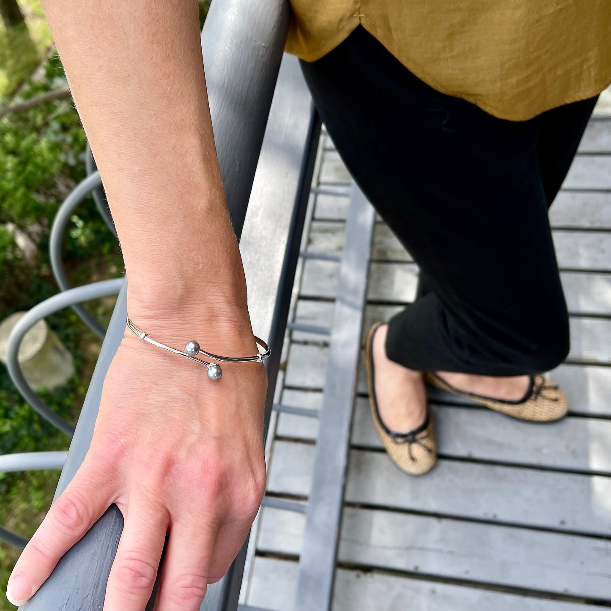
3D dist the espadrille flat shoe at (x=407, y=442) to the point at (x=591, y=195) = 0.579 m
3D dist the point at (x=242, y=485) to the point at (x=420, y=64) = 0.304 m
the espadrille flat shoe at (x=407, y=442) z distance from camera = 1.121 m
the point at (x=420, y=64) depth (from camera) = 0.564 m
